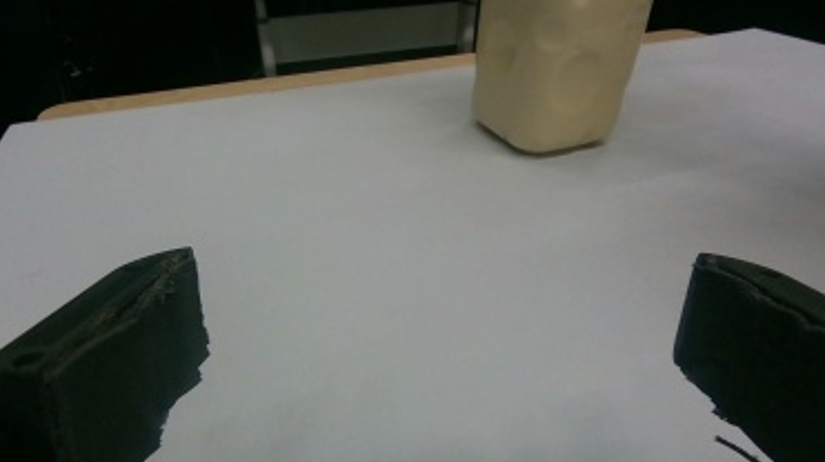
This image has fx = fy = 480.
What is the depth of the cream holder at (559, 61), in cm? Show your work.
Actual size ~ 9.8 cm
Edge pixels: (476, 69), (632, 69)
Size in the image = 632 - 476 = 156 px
Distance from the camera = focal length * actual size / size in the image = 480 * 9.8 / 156 = 30.2 cm
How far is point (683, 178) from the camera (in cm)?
30.2
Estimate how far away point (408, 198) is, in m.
0.28
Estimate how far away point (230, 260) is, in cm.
23.7
